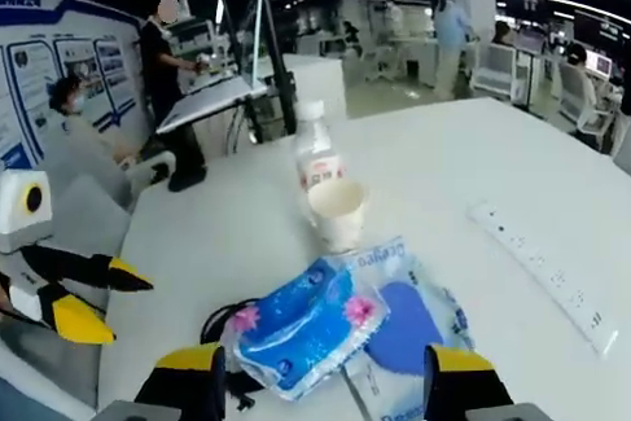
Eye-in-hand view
### If a depth map placed the white power strip at the distance where the blue pouch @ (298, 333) really is, would the mapped distance for the white power strip be too high or too low?
too low

### If a sheet slid horizontally across the camera's lens and covered the white power strip before the cup, which side did it come in from, right or left?
right

### In a NumPy image array indexed as img[row, col] with row 0 at the top, is the row index of the white power strip larger than that of the blue pouch?
no

### Viewing this photo upside down, on which side of the white power strip does the blue pouch appear: right or left?
right

